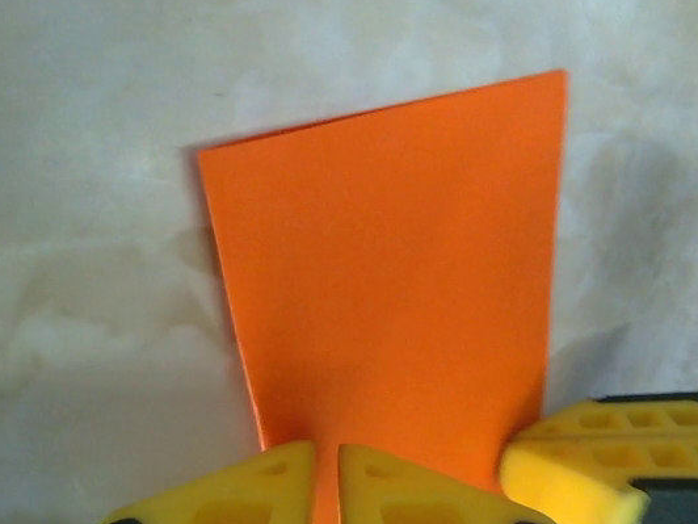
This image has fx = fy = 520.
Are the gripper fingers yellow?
Yes, they are yellow.
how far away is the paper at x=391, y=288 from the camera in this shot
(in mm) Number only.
105
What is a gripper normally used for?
It is normally used for grasping and moving objects.
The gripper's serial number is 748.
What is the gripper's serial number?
It is 748.
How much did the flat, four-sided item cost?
I can't tell its price from the photo.
